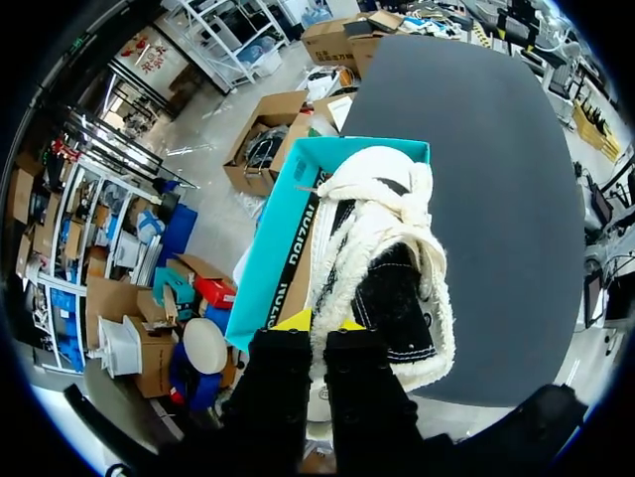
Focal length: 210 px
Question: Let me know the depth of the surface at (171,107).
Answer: ~295.3 cm.

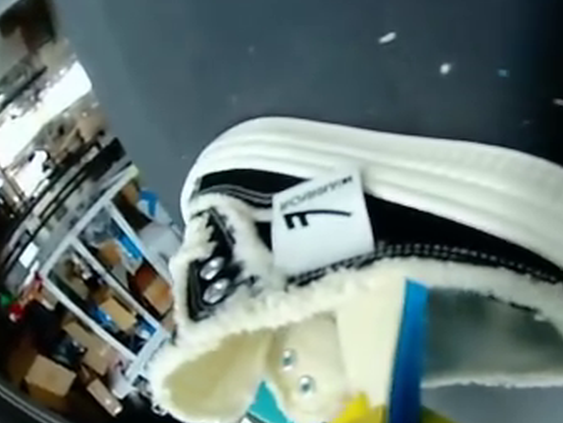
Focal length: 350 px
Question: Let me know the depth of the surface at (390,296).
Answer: ~9.2 cm.

